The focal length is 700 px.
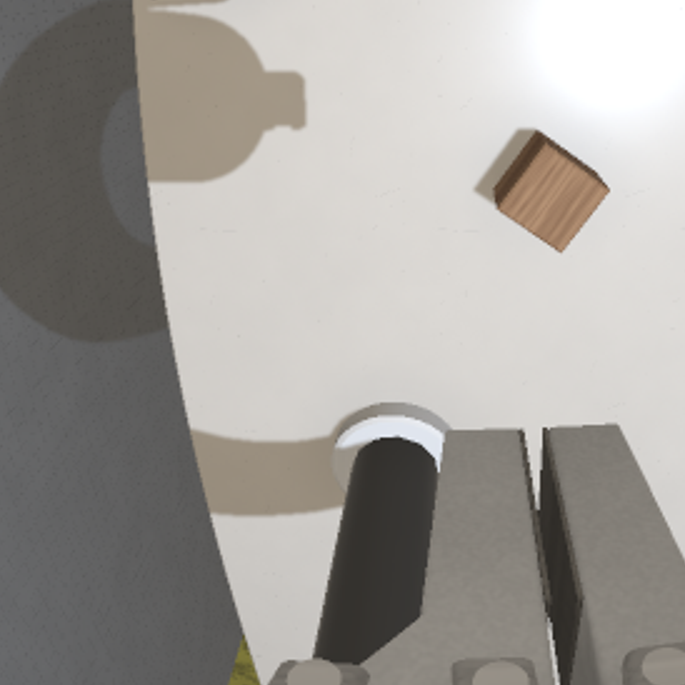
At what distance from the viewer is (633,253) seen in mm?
403

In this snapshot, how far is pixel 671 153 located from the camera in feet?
1.213

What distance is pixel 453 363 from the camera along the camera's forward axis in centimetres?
45.7

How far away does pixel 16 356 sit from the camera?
69.6 cm

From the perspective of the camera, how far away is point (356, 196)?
414 mm

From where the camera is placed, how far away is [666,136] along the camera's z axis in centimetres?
36.5
